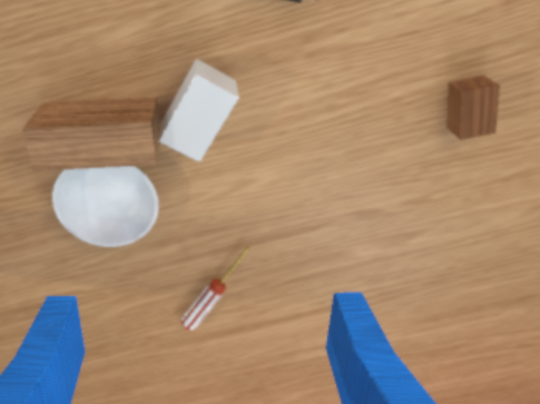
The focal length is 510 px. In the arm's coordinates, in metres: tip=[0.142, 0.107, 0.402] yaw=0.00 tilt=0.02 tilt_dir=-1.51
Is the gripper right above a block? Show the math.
Block: pixel (93, 134)
Spot straight below the gripper: (203, 52)
Offset right in the image ≈ -0.089 m
Offset up in the image ≈ -0.050 m
Image right, in the arm's axes = (cos(yaw), sin(yaw)) = (cos(0.00), sin(0.00)) = (1.000, 0.000)
Image up, in the arm's axes = (-sin(yaw), cos(yaw)) = (0.000, 1.000)
Move = offset right × image right + offset up × image up = -0.089 × (1.000, 0.000) + (-0.050) × (0.000, 1.000) = (-0.089, -0.050) m
Goal = tip + move = (0.142, 0.107) + (-0.089, -0.050) = (0.053, 0.057) m
Distance to move = √((-0.089)² + (-0.050)²) = 0.102 m
Lined up (within 0.02 m)? 0.102 ≥ 0.02, so no
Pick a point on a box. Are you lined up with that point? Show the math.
Box: pixel (198, 110)
Spot straight below the gripper: (203, 52)
Offset right in the image ≈ -0.005 m
Offset up in the image ≈ -0.035 m
Image right, in the arm's axes = (cos(yaw), sin(yaw)) = (cos(0.00), sin(0.00)) = (1.000, 0.000)
Image up, in the arm's axes = (-sin(yaw), cos(yaw)) = (0.000, 1.000)
Move = offset right × image right + offset up × image up = -0.005 × (1.000, 0.000) + (-0.035) × (0.000, 1.000) = (-0.005, -0.035) m
Goal = tip + move = (0.142, 0.107) + (-0.005, -0.035) = (0.137, 0.072) m
Distance to move = √((-0.005)² + (-0.035)²) = 0.035 m
Lined up (within 0.02 m)? 0.035 ≥ 0.02, so no
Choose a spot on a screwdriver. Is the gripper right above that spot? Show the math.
Screwdriver: pixel (209, 298)
Spot straight below the gripper: (203, 52)
Offset right in the image ≈ 0.004 m
Offset up in the image ≈ -0.262 m
Image right, in the arm's axes = (cos(yaw), sin(yaw)) = (cos(0.00), sin(0.00)) = (1.000, 0.000)
Image up, in the arm's axes = (-sin(yaw), cos(yaw)) = (0.000, 1.000)
Move = offset right × image right + offset up × image up = 0.004 × (1.000, 0.000) + (-0.262) × (0.000, 1.000) = (0.004, -0.262) m
Goal = tip + move = (0.142, 0.107) + (0.004, -0.262) = (0.146, -0.155) m
Distance to move = √(0.004² + (-0.262)²) = 0.262 m
Lined up (within 0.02 m)? 0.262 ≥ 0.02, so no
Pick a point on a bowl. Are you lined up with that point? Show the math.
Bowl: pixel (105, 204)
Spot straight below the gripper: (203, 52)
Offset right in the image ≈ -0.099 m
Offset up in the image ≈ -0.149 m
Image right, in the arm's axes = (cos(yaw), sin(yaw)) = (cos(0.00), sin(0.00)) = (1.000, 0.000)
Image up, in the arm's axes = (-sin(yaw), cos(yaw)) = (0.000, 1.000)
Move = offset right × image right + offset up × image up = -0.099 × (1.000, 0.000) + (-0.149) × (0.000, 1.000) = (-0.099, -0.149) m
Goal = tip + move = (0.142, 0.107) + (-0.099, -0.149) = (0.043, -0.042) m
Distance to move = √((-0.099)² + (-0.149)²) = 0.179 m
Lined up (within 0.02 m)? 0.179 ≥ 0.02, so no
